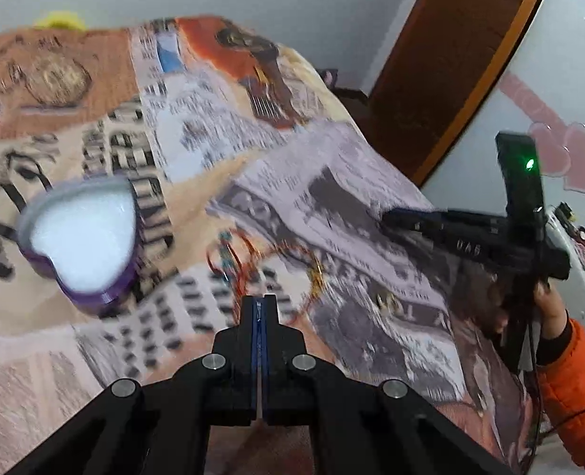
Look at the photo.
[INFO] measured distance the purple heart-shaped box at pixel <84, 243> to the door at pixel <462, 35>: 81.8 inches
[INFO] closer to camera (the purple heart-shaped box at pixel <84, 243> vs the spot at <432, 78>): the purple heart-shaped box at pixel <84, 243>
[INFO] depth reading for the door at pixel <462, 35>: 49.5 inches
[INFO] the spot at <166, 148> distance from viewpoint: 10.1 inches
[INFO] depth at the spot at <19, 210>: 6.2 inches
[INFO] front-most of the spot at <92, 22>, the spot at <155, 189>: the spot at <155, 189>
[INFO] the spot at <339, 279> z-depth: 7.9 inches
